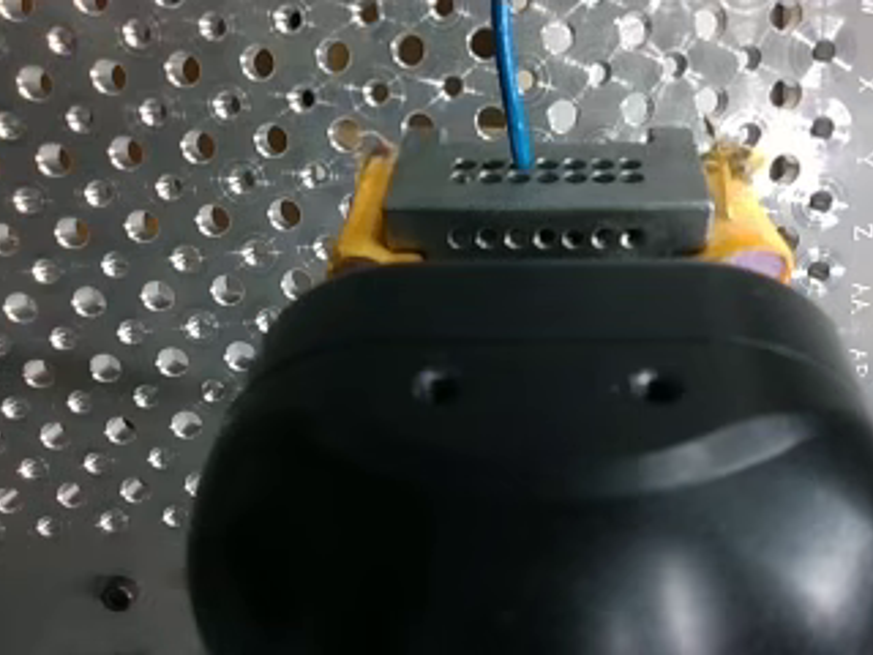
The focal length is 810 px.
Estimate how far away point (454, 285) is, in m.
0.09
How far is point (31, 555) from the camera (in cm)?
26.0
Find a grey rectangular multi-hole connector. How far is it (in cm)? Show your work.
Location: (612, 197)
Edge pixels: (388, 196), (707, 192)
Size in the image = √((707 - 388)² + (196 - 192)²) = 319 px
Physical size ≈ 4.7 cm
Depth = focal length · physical size / size in the image = 810 · 4.7 / 319 = 11.9 cm
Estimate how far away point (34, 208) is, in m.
0.23
